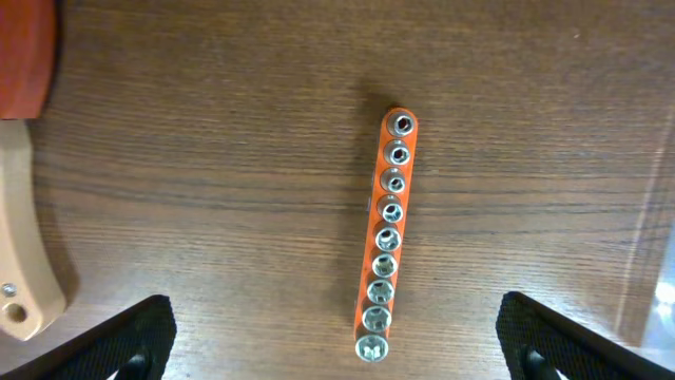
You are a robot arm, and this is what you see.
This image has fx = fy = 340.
closer to camera: point (80, 358) or point (46, 182)? Point (80, 358)
how far away is point (461, 240) from point (436, 56)
Measure in cm. No need to be exact. Write numbers in words. Nine centimetres
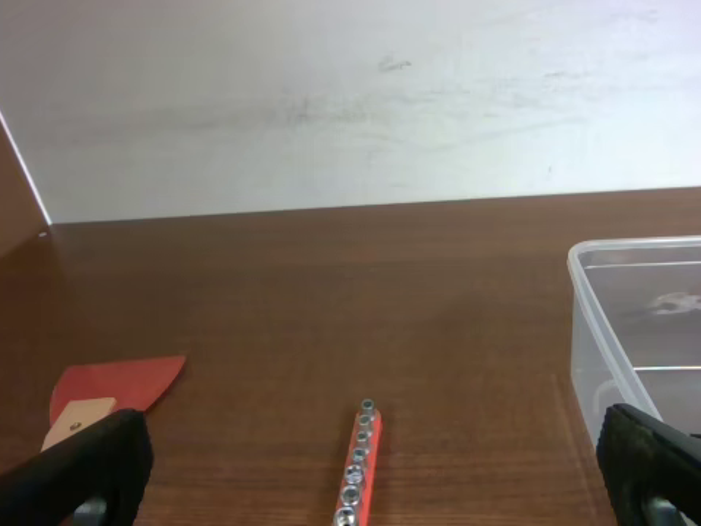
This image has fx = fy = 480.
closer to camera: point (161, 227) or point (527, 216)? Point (527, 216)
how far away is point (545, 401) from point (158, 253)
Measure in cm. No need to be exact. Write numbers in words. Forty-seven centimetres
